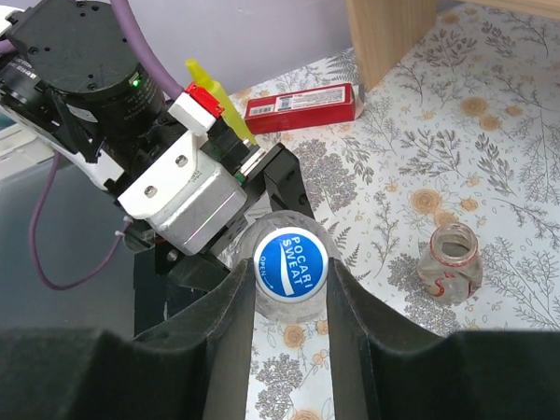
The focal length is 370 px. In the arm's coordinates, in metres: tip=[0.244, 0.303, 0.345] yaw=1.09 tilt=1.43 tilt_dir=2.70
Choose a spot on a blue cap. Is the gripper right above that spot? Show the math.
Blue cap: at (290, 257)
Where the gripper would land: (292, 266)
Error right in the image ≈ 0.002 m
Error up in the image ≈ 0.000 m
Image right, in the arm's axes = (cos(yaw), sin(yaw)) = (cos(1.09), sin(1.09)) = (0.462, 0.887)
Image up, in the arm's axes = (-sin(yaw), cos(yaw)) = (-0.887, 0.462)
Move = error right × image right + error up × image up = 0.002 × (0.462, 0.887) + 0.000 × (-0.887, 0.462) = (0.001, 0.002) m
New position = tip + move = (0.244, 0.303) + (0.001, 0.002) = (0.245, 0.305) m
Length of the move = √(0.001² + 0.002²) = 0.002 m
Lined up (within 0.02 m)? 0.002 < 0.02, so yes
